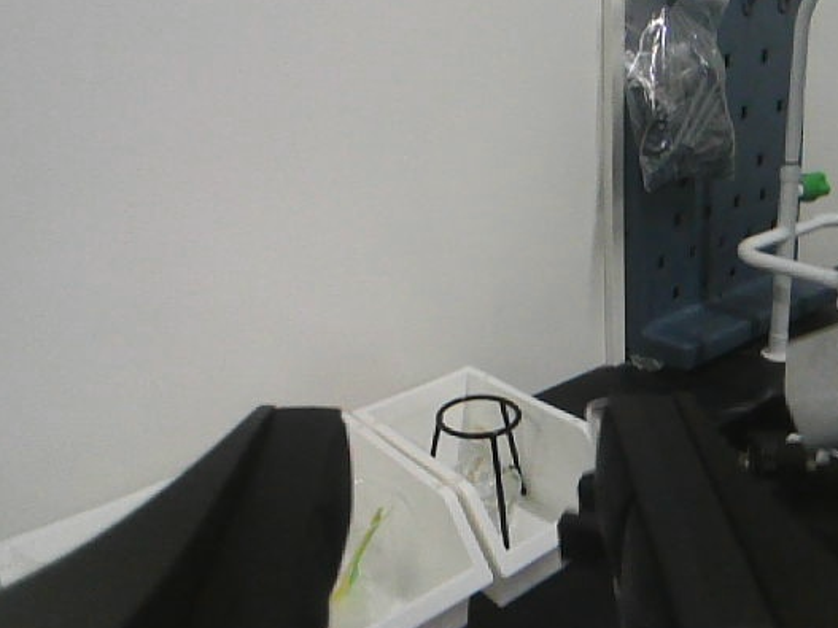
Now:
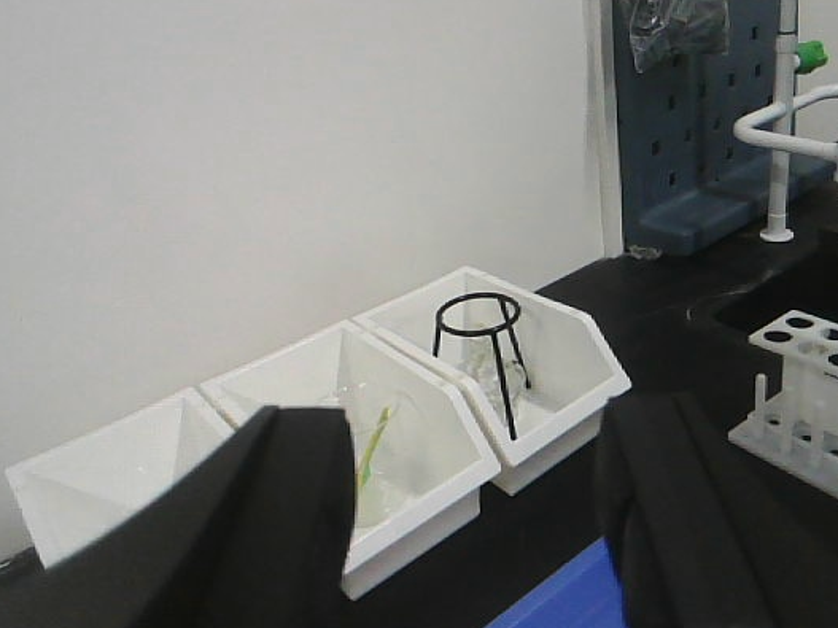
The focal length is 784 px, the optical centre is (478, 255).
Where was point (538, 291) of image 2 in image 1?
[538, 395]
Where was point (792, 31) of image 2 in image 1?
[797, 161]
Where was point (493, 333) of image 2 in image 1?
[493, 436]
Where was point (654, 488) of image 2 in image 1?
on the gripper
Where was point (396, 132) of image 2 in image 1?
[411, 232]
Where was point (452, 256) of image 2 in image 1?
[456, 356]
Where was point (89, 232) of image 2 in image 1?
[108, 310]
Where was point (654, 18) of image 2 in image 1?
[664, 142]
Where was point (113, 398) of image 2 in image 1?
[109, 477]
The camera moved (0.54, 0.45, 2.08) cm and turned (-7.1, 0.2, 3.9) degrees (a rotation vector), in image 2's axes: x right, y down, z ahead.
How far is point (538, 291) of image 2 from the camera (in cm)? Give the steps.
Same point in image 1: (538, 395)
Lens distortion: small
Corrected for the turn = (538, 395) rotated by (7.1, -0.2, -3.9) degrees = (540, 292)
Parallax in x = 540 - 538 = 2 px, too small to triangulate
Depth ≈ 105.4 cm
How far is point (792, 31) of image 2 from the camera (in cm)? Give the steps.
Same point in image 1: (797, 161)
Lens distortion: small
Corrected for the turn = (797, 161) rotated by (7.1, -0.2, -3.9) degrees = (791, 39)
Parallax in y = 39 - 31 = 8 px, too small to triangulate
Depth ≈ 100.0 cm
